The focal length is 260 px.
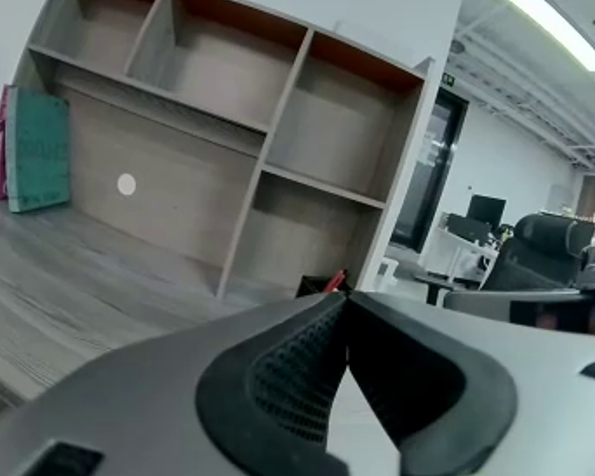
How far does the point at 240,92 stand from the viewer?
1.721 feet

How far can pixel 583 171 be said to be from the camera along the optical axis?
2765 millimetres

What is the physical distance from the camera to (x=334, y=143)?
56.4cm

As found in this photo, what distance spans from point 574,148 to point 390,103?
4.473 m

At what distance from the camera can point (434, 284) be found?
1.262 meters

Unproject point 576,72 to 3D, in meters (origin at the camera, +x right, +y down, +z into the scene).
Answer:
(2.746, -1.466, 1.338)

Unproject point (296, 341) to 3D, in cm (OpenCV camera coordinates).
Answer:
(-0.1, 3.2, 8.4)

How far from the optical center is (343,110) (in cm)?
54.0

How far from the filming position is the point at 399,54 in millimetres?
500

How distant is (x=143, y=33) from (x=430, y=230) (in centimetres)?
363.9

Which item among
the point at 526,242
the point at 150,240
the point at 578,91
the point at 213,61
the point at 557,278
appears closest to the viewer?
the point at 213,61

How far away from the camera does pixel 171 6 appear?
1.263 ft

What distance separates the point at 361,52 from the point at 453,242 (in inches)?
143.48

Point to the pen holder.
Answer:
(317, 289)

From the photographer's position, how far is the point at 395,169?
0.467 meters

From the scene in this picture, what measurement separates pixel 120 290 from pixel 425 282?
1276 millimetres

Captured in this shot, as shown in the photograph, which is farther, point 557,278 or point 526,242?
point 526,242

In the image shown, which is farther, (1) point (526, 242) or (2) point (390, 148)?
(1) point (526, 242)
